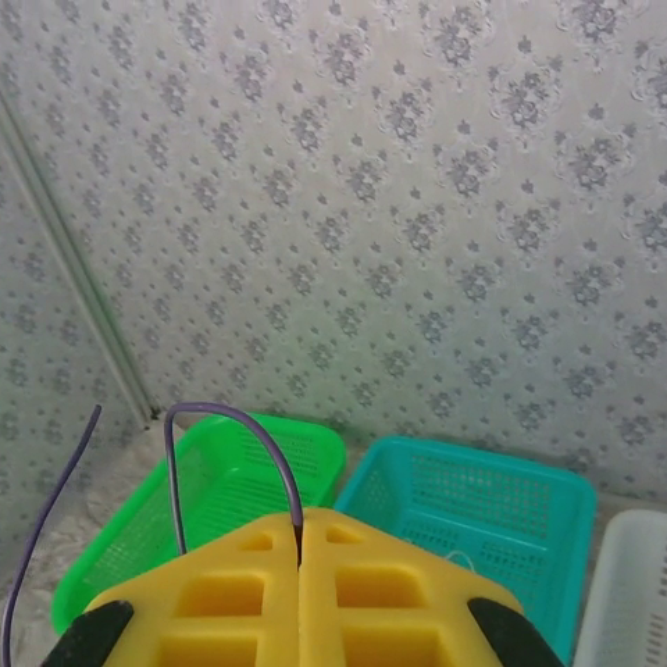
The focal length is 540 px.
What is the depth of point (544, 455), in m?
0.720
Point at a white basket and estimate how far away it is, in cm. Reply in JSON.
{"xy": [662, 591], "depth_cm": 55.0}
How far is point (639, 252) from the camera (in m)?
0.527
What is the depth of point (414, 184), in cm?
59.4
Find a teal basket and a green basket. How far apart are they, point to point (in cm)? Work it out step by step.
Teal basket: at (507, 517), depth ≈ 65.4 cm
Green basket: at (229, 480), depth ≈ 85.9 cm
Offset across the image ≈ 36.0 cm
Depth offset = 85.9 - 65.4 = 20.5 cm
Distance = √(offset across the image² + depth offset²) = √(36.0² + 20.5²) = 41.4 cm
